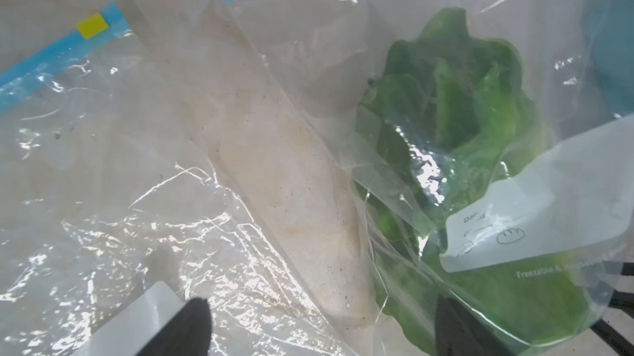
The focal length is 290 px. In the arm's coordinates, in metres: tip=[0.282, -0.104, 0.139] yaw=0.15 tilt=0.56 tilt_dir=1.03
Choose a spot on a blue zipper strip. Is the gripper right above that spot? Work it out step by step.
Blue zipper strip: at (23, 76)
Going straight down, the gripper lands at: (250, 208)
Offset right in the picture: about -0.120 m
Offset up in the picture: about 0.081 m
Picture right, in the arm's axes = (cos(yaw), sin(yaw)) = (cos(0.15), sin(0.15)) = (0.989, 0.149)
Picture up, in the arm's axes = (-sin(yaw), cos(yaw)) = (-0.149, 0.989)
Move = offset right * picture right + offset up * picture up = -0.120 * (0.989, 0.149) + 0.081 * (-0.149, 0.989) = (-0.131, 0.062) m
Goal = tip + move = (0.282, -0.104) + (-0.131, 0.062) = (0.151, -0.042) m
Distance to move = sqrt((-0.131)^2 + 0.062^2) = 0.145 m
Lined up (within 0.02 m)? 0.145 >= 0.02, so no
